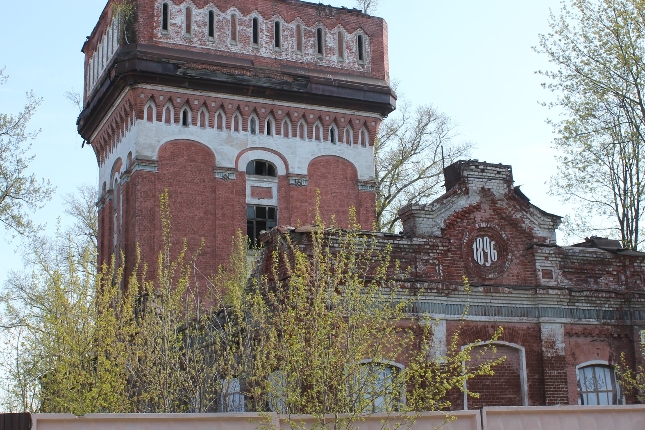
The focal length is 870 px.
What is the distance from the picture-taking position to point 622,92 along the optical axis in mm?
24152

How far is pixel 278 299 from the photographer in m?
15.6

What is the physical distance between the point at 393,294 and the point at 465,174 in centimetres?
520

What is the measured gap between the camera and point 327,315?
11.6 metres

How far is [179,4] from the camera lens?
28055 mm

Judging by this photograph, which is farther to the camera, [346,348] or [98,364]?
[98,364]

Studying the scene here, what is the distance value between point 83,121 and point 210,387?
18980mm

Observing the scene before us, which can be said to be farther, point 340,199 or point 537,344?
point 340,199

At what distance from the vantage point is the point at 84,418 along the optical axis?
9422 mm

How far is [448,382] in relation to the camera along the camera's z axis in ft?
42.0

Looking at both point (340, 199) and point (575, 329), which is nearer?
point (575, 329)

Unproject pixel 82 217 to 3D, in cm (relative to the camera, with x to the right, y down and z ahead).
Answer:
(-1112, 11, 4021)

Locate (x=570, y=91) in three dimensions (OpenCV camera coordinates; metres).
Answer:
(7.01, -3.50, 24.76)

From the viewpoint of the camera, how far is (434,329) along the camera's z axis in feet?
54.6

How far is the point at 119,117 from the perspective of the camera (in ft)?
91.9

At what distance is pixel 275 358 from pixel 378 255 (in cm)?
411

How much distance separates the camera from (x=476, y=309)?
17.2 metres

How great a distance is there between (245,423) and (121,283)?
1751cm

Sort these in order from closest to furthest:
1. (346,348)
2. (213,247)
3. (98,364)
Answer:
1. (346,348)
2. (98,364)
3. (213,247)

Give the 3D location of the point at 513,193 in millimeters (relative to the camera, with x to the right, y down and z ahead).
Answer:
(3948, -442, 18124)

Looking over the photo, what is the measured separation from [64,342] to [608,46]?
17.0 metres

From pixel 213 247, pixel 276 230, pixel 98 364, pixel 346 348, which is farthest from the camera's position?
pixel 213 247

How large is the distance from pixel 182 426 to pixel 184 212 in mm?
16829
